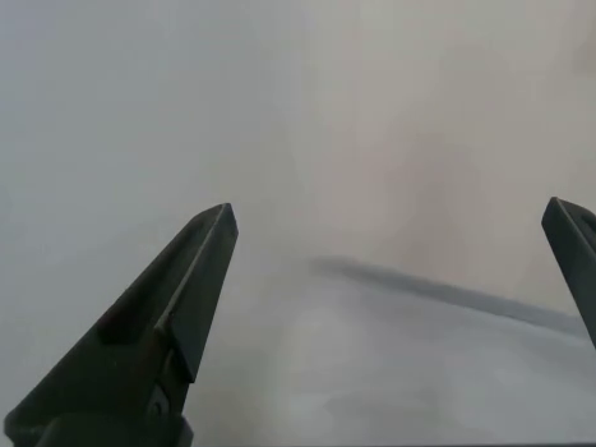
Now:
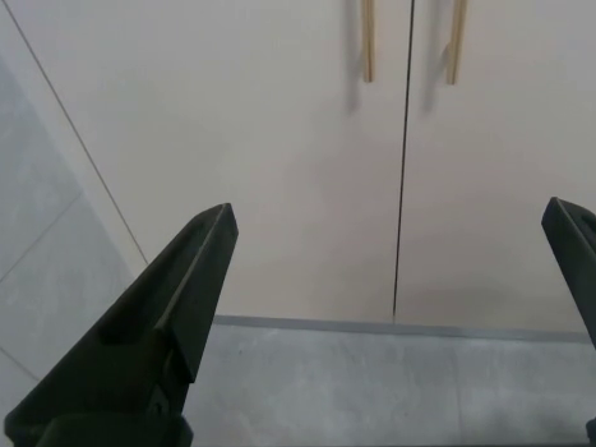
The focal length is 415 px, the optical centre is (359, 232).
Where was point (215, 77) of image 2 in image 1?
[468, 65]
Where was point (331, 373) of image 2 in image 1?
[459, 340]
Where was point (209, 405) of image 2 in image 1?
[355, 342]
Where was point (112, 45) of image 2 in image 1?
[400, 30]
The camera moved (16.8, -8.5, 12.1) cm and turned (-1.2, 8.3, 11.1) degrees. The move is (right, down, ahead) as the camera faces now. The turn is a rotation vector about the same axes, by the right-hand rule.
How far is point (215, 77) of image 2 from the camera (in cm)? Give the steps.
In image 1: (468, 65)
Lens distortion: small
Corrected for the turn = (468, 65) rotated by (1.2, -8.3, -11.1) degrees = (373, 47)
Shift in x = 373 - 215 = 158 px
Pixels from centre = 373 - 359 = 14 px
Depth = (focal length * move right - pixels from centre * move ahead) / shift = (415 * 16.8 - 14 * 12.1) / 158 = (6972 - 169.4) / 158 = 6802.6 / 158 = 43.1 cm
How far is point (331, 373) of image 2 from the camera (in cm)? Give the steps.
In image 1: (459, 340)
Lens distortion: small
Corrected for the turn = (459, 340) rotated by (1.2, -8.3, -11.1) degrees = (414, 313)
Shift in x = 414 - 331 = 83 px
Pixels from centre = 414 - 359 = 55 px
Depth = (focal length * move right - pixels from centre * move ahead) / shift = (415 * 16.8 - 55 * 12.1) / 83 = (6972 - 665.5) / 83 = 6306.5 / 83 = 76.0 cm
